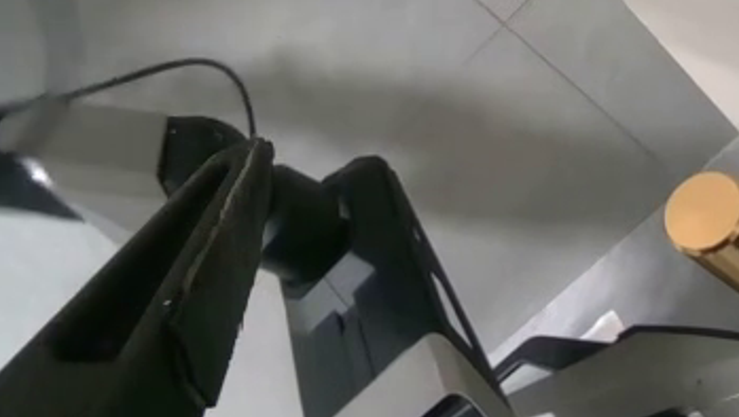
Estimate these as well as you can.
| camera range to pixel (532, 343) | 27.9 in. |
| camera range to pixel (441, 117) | 27.7 in. |
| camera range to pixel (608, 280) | 34.4 in. |
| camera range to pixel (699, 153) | 30.7 in. |
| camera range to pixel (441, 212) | 31.4 in. |
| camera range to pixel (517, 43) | 25.8 in. |
